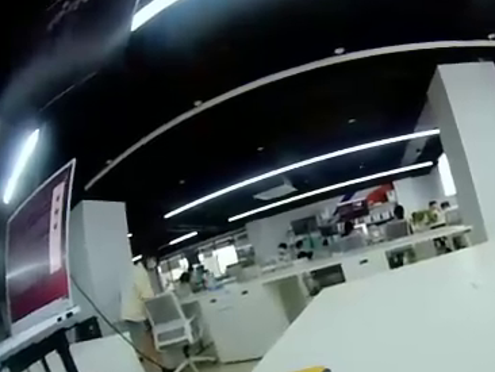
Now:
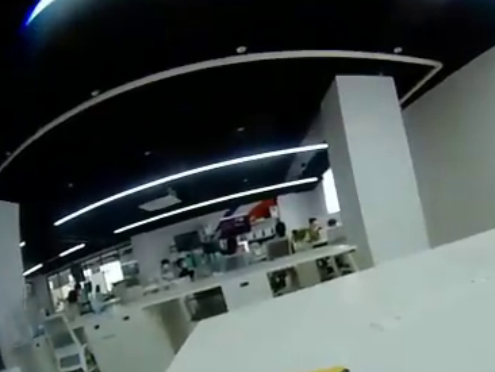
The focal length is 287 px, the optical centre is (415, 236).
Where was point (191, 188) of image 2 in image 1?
[306, 177]
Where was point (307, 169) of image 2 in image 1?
[422, 154]
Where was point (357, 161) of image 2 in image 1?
[468, 145]
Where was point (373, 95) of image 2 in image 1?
[477, 80]
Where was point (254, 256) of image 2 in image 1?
[373, 237]
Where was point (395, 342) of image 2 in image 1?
[487, 296]
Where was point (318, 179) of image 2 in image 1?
[433, 163]
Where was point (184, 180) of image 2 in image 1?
[298, 171]
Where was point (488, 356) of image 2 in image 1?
out of view
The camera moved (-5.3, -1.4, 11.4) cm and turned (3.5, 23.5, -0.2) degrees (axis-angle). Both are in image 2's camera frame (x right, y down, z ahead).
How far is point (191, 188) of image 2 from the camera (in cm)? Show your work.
Match in image 1: (306, 177)
Lens distortion: too large to triangulate
Depth ≈ 400.6 cm
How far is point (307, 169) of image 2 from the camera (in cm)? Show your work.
Match in image 1: (422, 154)
Lens distortion: too large to triangulate
Depth ≈ 492.7 cm
